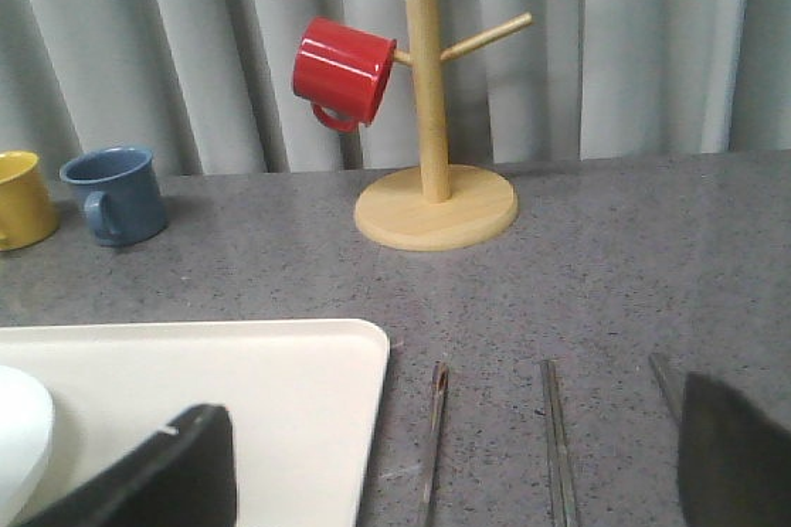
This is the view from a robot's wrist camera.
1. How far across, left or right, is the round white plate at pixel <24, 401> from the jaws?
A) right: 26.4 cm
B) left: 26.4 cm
B
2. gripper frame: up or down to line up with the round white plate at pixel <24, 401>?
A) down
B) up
A
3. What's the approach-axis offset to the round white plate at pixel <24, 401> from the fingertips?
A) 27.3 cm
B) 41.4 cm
A
